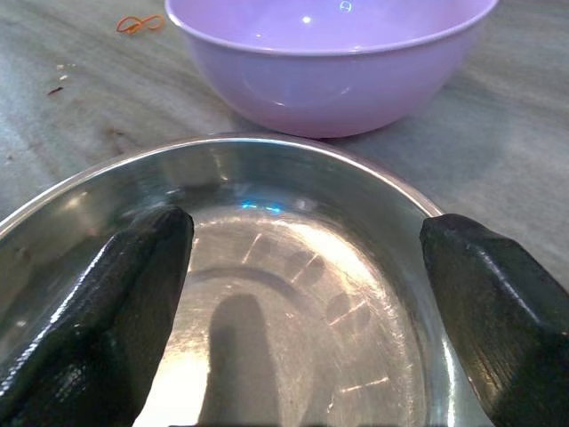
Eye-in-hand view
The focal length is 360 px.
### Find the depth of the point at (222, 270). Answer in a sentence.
The distance between the lens and the point at (222, 270) is 133 millimeters.

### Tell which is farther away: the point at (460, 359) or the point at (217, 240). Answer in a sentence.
In this photo, of the point at (460, 359) and the point at (217, 240), the more distant one is the point at (217, 240).

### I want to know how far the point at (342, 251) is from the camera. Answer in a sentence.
Measured from the camera, the point at (342, 251) is 134 millimeters away.

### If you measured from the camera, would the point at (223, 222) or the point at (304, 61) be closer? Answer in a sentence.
Of the point at (223, 222) and the point at (304, 61), the camera is closer to the point at (304, 61).

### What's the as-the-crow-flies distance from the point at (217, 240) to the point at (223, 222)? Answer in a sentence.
As the crow flies, the point at (217, 240) to the point at (223, 222) is 9 millimeters.

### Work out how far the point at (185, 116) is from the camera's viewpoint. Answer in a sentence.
Looking through the camera, the point at (185, 116) is about 204 millimeters away.

